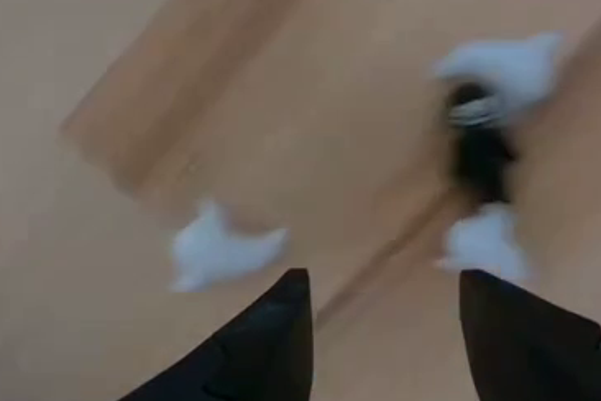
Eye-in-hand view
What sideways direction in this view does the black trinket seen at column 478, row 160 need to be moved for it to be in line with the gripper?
Left.
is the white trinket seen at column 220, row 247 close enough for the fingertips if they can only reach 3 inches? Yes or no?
Yes.
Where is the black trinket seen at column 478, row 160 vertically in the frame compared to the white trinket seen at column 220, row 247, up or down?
Up.
